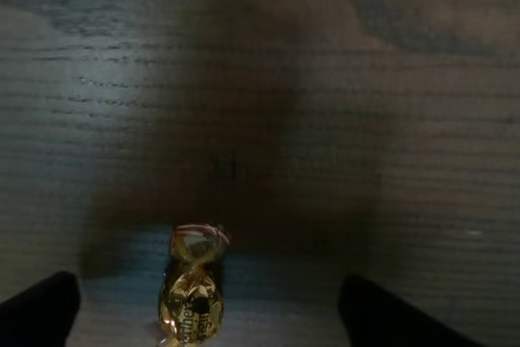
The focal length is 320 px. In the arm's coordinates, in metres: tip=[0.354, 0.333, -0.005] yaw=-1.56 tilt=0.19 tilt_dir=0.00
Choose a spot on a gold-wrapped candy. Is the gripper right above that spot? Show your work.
Gold-wrapped candy: pixel (195, 285)
Spot straight below the gripper: (215, 269)
Offset right in the picture ≈ -0.006 m
Offset up in the picture ≈ 0.000 m
Picture right, in the arm's axes = (cos(yaw), sin(yaw)) = (cos(-1.56), sin(-1.56)) = (0.011, -1.000)
Picture up, in the arm's axes = (-sin(yaw), cos(yaw)) = (1.000, 0.011)
Move = offset right · picture right + offset up · picture up = -0.006 · (0.011, -1.000) + 0.000 · (1.000, 0.011) = (0.000, 0.006) m
Target = tip + move = (0.354, 0.333) + (0.000, 0.006) = (0.354, 0.339) m
Distance to move = √(0.000² + 0.006²) = 0.006 m
Lined up (within 0.02 m)? 0.006 < 0.02, so yes
